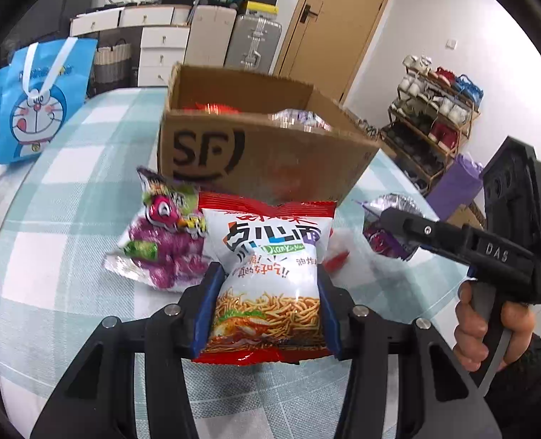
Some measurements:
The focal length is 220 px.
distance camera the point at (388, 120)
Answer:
2.27 m
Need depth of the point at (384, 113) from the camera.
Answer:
2.31 m
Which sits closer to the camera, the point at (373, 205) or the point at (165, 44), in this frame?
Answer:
the point at (373, 205)
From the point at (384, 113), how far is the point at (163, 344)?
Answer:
3.05 m
